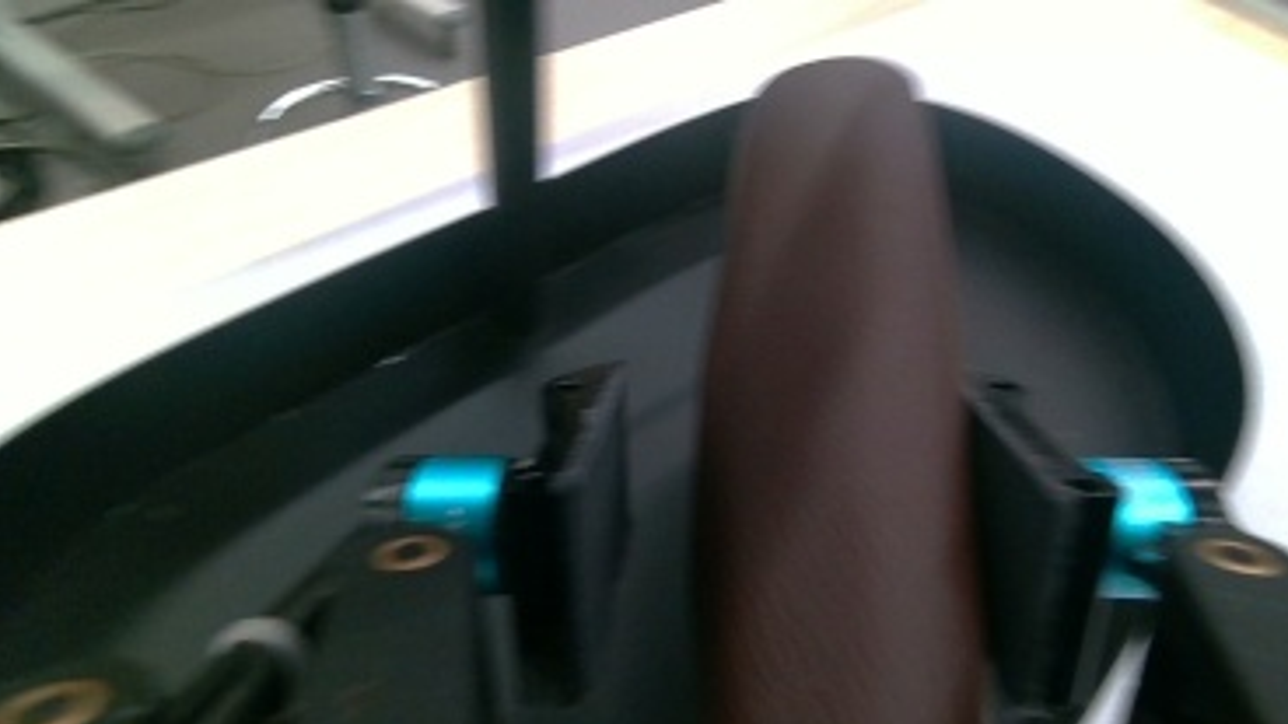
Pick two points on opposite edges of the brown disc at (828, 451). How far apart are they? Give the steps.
True size ≈ 3.2 cm
Opposite edges: (702, 454), (965, 448)
Size in pixels = √((965 - 702)² + (454 - 448)²) = 263 px
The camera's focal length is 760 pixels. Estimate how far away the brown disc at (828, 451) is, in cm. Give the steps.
Distance = focal length · true size / size in pixels = 760 · 3.2 / 263 = 9.2 cm
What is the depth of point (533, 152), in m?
0.147
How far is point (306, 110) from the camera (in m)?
1.235
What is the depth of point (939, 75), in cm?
29.3
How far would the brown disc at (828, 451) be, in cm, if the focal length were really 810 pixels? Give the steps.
Distance = focal length · true size / size in pixels = 810 · 3.2 / 263 = 9.9 cm
